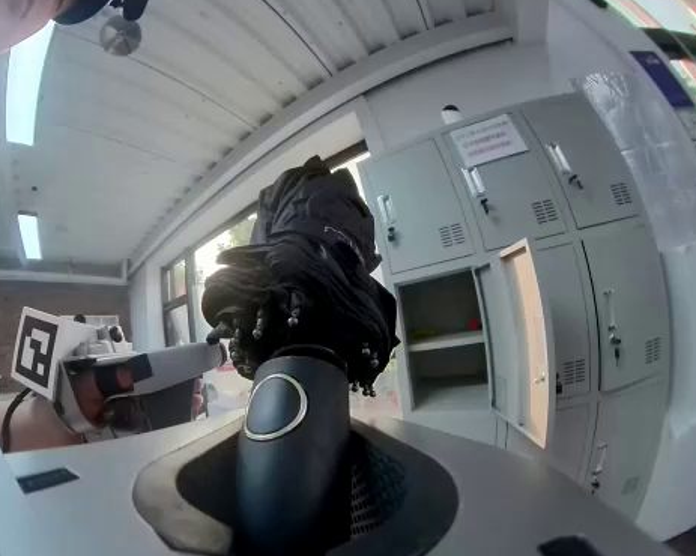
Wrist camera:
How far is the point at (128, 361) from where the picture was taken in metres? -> 0.111
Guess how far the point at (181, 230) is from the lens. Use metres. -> 2.274
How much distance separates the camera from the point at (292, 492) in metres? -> 0.056
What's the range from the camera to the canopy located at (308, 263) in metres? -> 0.109
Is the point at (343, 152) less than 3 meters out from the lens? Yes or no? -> Yes.
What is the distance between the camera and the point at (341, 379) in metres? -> 0.095
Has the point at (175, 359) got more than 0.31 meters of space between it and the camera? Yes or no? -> No.
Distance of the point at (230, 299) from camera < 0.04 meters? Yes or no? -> No.
